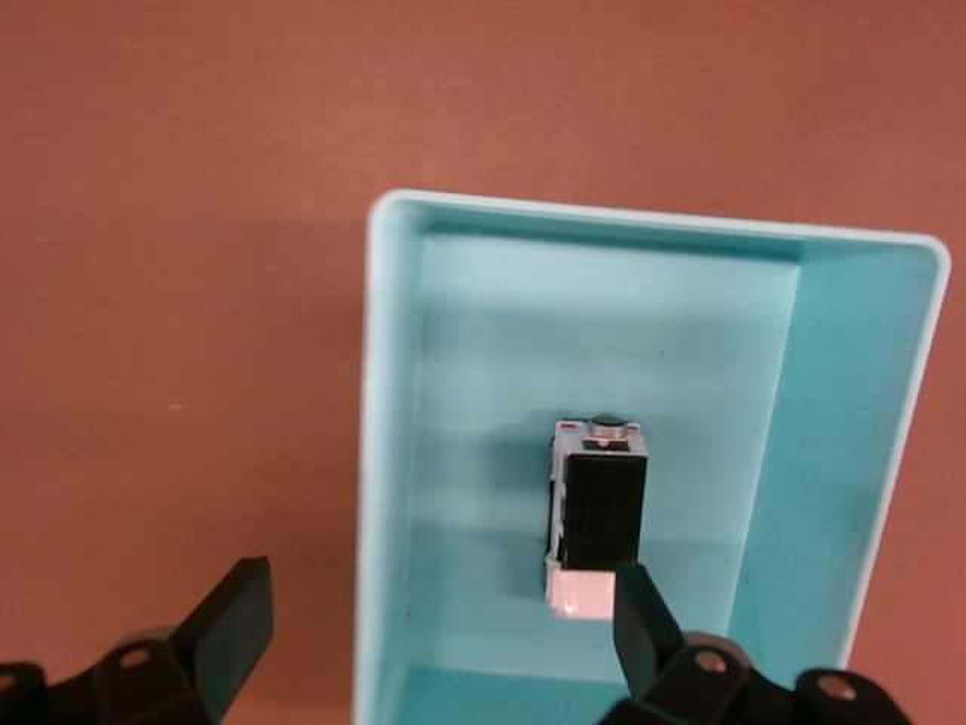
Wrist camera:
[INFO] nearest fingertip candidate the jeep at (601, 505) vs the bin at (390, 453): bin
